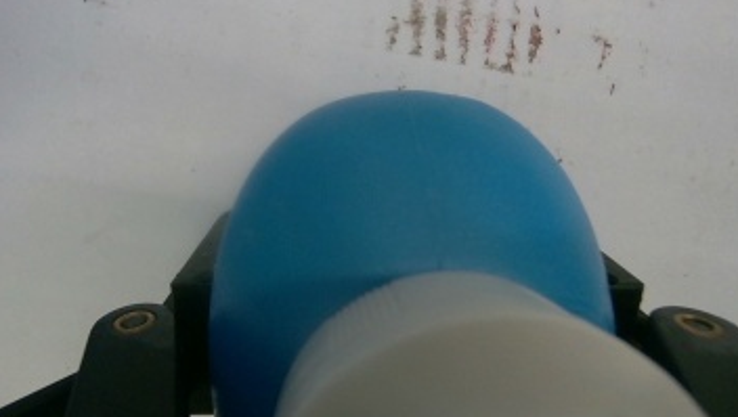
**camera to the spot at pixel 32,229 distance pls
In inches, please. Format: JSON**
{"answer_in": 7.9}

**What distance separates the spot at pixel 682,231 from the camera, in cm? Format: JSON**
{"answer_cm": 23.4}

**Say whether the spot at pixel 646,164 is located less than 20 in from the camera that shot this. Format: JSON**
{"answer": true}

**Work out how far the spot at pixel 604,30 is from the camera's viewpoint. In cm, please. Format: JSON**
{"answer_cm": 21.8}

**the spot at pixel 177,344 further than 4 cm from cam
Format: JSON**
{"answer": true}

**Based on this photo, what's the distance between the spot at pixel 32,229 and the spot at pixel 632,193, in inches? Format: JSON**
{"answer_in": 11.3}

